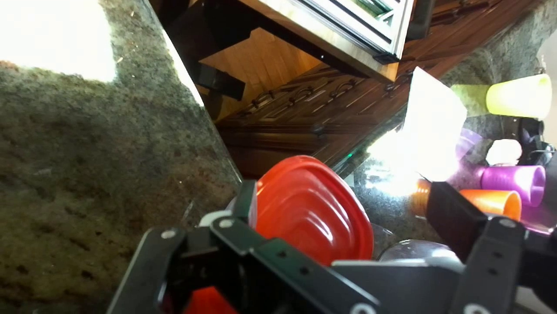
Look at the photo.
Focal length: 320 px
> Estimate the camera's range to the point at (57, 237). Report lengths in m. Roughly is fine. Digits only.
0.24
> How far would I have to move to get from the red lid near (309, 213) to the point at (451, 211) in a straight line in m? Roughly is fine. Digits only.
0.14
> The point at (55, 225) is it farther from camera than the point at (163, 195)? Reply YES or NO.
NO
> Depth estimate for the red lid near (309, 213), please. Report lengths in m. Roughly is fine. Digits only.
0.26
> Next: depth of the point at (433, 104) minus depth of the point at (451, 211). Report lengths in m. Roughly is fine. Digits only.
0.38
> Which of the two, the point at (284, 222) or the point at (253, 110), is further from the camera?
point at (253, 110)
> Any idea how far the point at (433, 104) is from the point at (163, 195) in m? Roughly is fine. Digits only.
0.44
